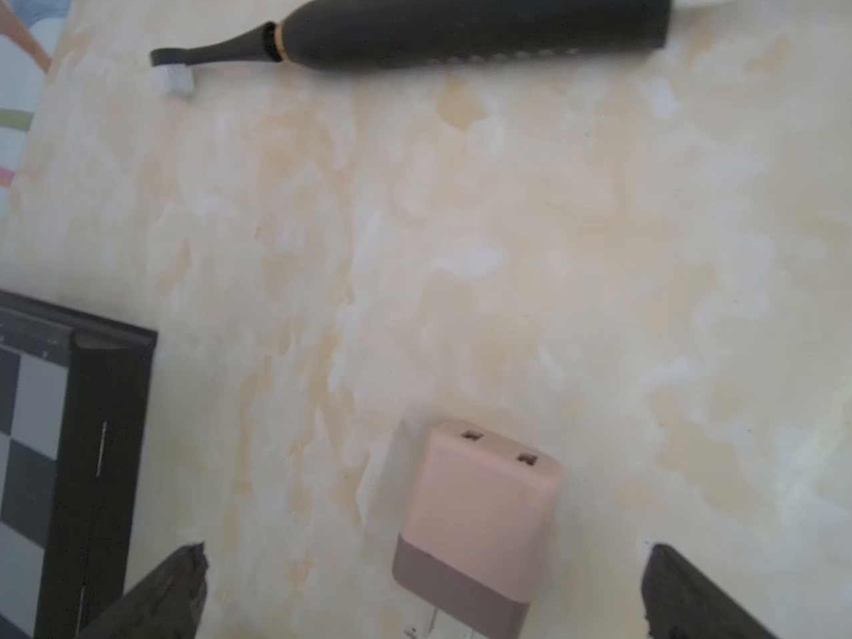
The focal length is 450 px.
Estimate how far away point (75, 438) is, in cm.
19.1
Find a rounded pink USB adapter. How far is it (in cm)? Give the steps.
Pixel: (488, 485)
Endpoints: (409, 510), (545, 551)
Size in the image = √((545 − 409)² + (551 − 510)²) = 142 px
Actual size ≈ 3.9 cm
Depth = focal length × actual size ÷ size in the image = 450 × 3.9 ÷ 142 = 12.4 cm
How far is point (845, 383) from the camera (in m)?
0.115
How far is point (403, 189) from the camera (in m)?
0.168
